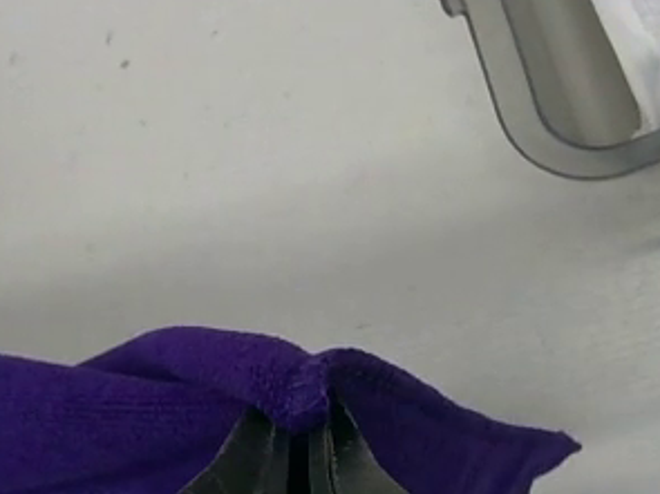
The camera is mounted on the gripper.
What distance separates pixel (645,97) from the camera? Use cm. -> approximately 39.8 centimeters
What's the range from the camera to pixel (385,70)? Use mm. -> approximately 496 millimeters
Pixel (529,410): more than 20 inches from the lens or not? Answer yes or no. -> no
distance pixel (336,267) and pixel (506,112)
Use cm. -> approximately 15.7 centimeters
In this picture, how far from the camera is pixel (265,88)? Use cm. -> approximately 53.2 centimeters
